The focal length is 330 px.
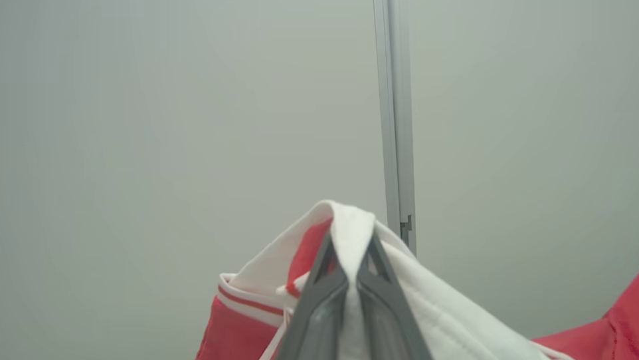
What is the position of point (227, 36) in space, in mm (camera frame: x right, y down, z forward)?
(-145, -227, 560)

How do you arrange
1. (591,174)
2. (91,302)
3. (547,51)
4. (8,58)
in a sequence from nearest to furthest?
(8,58)
(91,302)
(547,51)
(591,174)

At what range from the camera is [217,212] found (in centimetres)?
58.3

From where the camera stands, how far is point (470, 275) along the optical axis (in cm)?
72.5

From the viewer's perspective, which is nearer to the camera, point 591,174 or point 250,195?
point 250,195

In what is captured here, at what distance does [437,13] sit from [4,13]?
26.99 inches

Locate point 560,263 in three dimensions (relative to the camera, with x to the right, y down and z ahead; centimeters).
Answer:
(64.5, 22.0, 78.2)

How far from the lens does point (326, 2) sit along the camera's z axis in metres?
0.59

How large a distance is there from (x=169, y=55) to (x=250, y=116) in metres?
0.15

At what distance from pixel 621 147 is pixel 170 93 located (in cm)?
106.9

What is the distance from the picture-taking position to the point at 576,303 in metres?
0.81

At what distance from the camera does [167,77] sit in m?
0.55

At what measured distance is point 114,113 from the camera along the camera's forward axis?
53.5 centimetres

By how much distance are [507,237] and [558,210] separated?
17.1 cm

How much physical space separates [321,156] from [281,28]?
22.3 centimetres

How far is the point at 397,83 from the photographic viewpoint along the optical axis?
2.097ft

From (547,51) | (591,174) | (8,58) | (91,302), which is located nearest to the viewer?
(8,58)

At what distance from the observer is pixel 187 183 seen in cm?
56.8

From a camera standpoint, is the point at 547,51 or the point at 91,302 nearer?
the point at 91,302

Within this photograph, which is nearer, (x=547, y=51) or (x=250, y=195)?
(x=250, y=195)

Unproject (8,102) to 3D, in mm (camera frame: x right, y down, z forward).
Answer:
(-439, -109, 501)

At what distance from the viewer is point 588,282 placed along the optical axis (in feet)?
2.66

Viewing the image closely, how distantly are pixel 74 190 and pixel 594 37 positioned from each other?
1.11 meters
